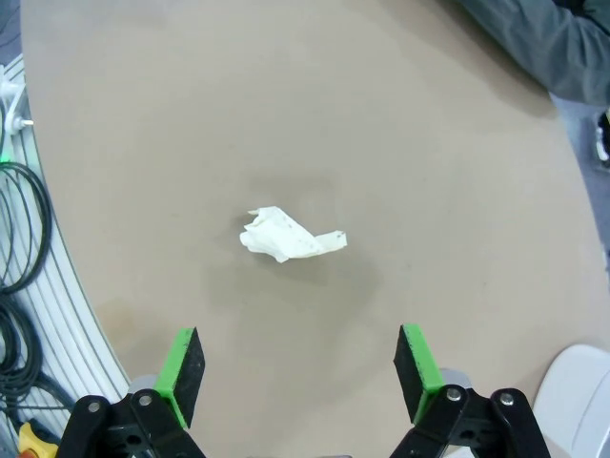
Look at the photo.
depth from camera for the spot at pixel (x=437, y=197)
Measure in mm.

The spot at pixel (x=437, y=197) sits about 328 mm away.

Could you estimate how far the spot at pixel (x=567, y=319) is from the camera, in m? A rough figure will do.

It's about 0.34 m away.

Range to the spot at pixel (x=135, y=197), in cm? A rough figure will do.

The camera is 31 cm from the spot at pixel (x=135, y=197).

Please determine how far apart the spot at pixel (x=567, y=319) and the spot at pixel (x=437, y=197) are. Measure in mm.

249 mm or so.

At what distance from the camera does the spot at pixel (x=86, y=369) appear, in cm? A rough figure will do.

45 cm from the camera.

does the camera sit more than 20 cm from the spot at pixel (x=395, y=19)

yep

